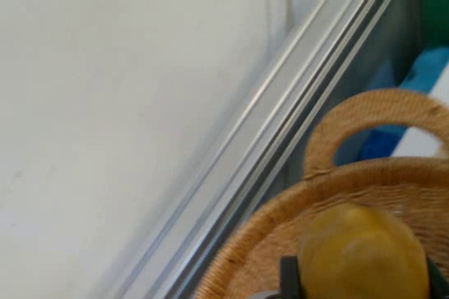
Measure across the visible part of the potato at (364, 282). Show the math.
Real size ≈ 3.8 cm
Edge pixels: (302, 285), (428, 279)
Size in the image = √((428 − 302)² + (285 − 279)²) = 126 px
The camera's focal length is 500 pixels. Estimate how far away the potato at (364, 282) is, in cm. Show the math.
Depth = focal length × real size / size in the image = 500 × 3.8 / 126 = 15.1 cm
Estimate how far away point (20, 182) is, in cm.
40.3
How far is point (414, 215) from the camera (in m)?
0.354
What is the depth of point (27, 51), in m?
0.363
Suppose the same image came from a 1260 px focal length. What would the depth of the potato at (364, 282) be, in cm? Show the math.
Depth = focal length × real size / size in the image = 1260 × 3.8 / 126 = 38.0 cm
